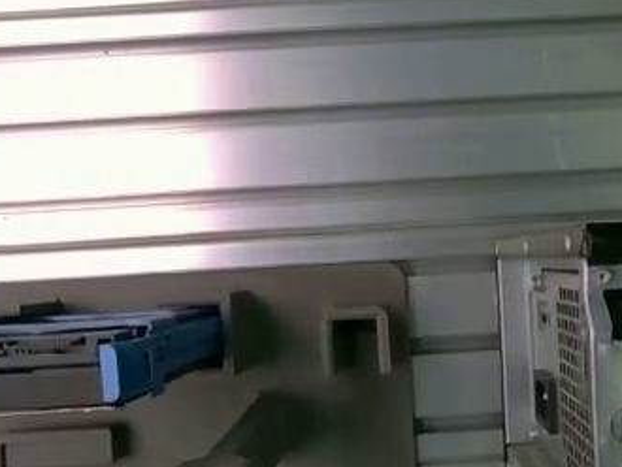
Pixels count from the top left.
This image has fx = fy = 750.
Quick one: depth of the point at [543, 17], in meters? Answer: It's about 0.371 meters away.
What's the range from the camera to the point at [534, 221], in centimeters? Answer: Looks like 36.8 centimeters.
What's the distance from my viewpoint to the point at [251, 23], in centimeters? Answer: It's 38.4 centimeters away.
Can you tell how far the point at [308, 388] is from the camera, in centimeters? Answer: I'd estimate 37.0 centimeters.
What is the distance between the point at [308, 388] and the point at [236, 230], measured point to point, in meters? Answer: Best guess: 0.087 meters.
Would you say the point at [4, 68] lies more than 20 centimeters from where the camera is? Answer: Yes
